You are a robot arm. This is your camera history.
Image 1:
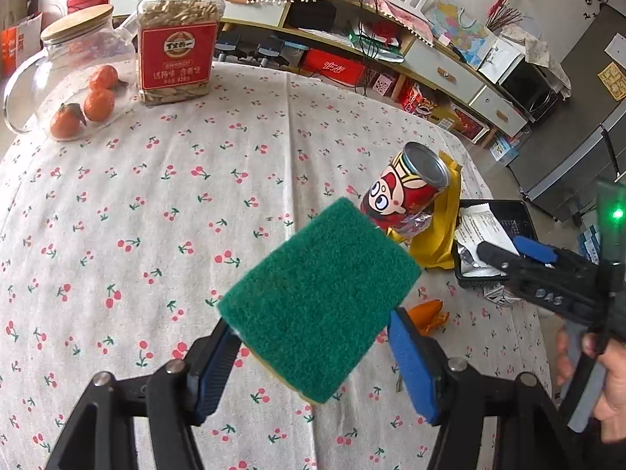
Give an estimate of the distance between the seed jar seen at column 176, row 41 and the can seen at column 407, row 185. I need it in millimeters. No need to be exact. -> 263 millimetres
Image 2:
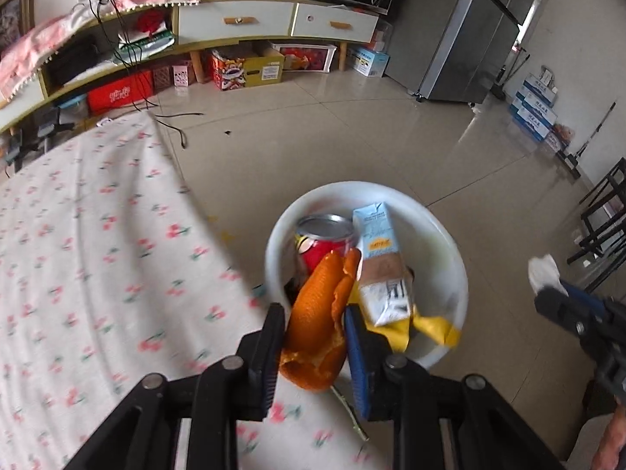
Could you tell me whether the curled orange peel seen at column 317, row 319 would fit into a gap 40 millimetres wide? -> yes
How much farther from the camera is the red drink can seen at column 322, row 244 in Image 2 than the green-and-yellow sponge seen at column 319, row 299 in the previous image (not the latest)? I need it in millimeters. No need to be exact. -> 115 millimetres
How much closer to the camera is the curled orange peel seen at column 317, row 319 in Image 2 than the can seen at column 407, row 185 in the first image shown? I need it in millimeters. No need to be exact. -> 96 millimetres
